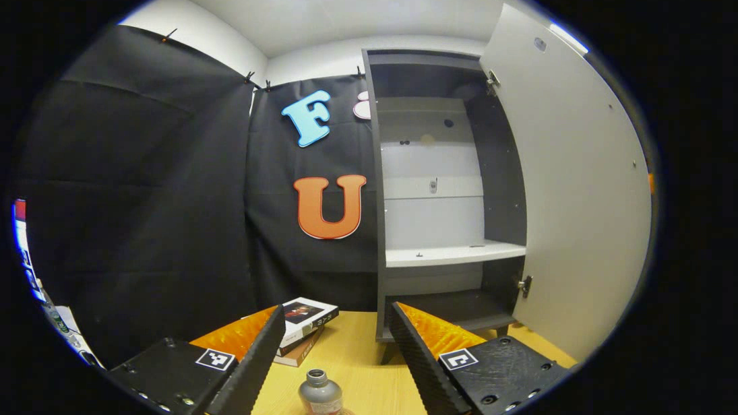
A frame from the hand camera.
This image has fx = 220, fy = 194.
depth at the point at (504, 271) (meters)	0.47
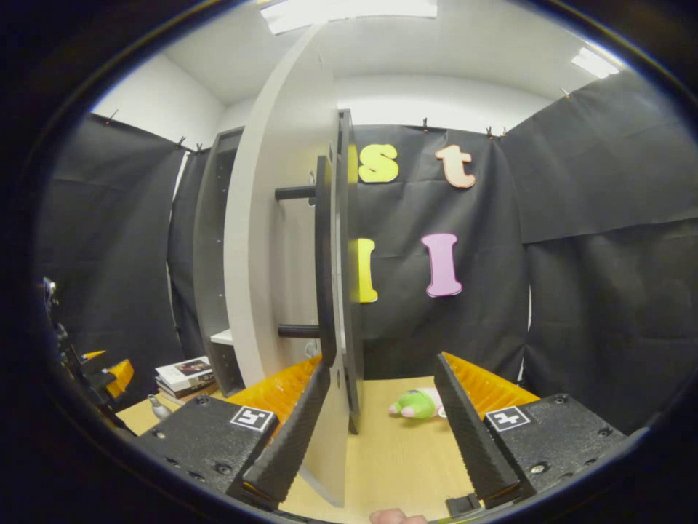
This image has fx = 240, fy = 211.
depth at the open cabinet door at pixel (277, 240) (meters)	0.14
